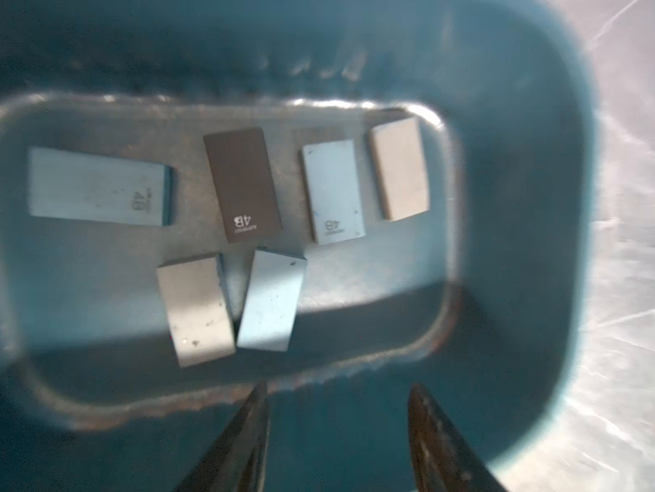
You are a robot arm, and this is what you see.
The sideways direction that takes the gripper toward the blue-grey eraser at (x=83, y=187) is left.
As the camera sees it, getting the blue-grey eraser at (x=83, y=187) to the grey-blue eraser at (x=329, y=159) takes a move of 3.7 inches to the right, 0.6 inches up and 0.9 inches forward.
